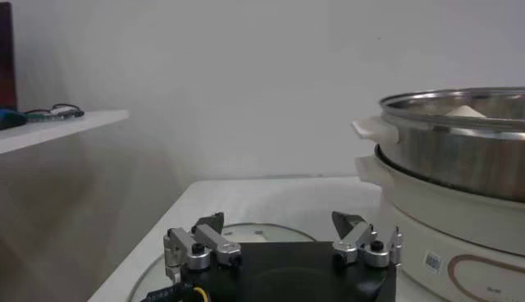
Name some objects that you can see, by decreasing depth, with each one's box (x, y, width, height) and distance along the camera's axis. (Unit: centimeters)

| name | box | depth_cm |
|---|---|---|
| blue computer mouse | [0, 109, 27, 21] | 46.5 |
| white wall shelf | [0, 110, 129, 43] | 39.0 |
| white electric steamer pot | [353, 88, 172, 214] | 26.5 |
| stainless steel steamer basket | [353, 87, 172, 115] | 24.4 |

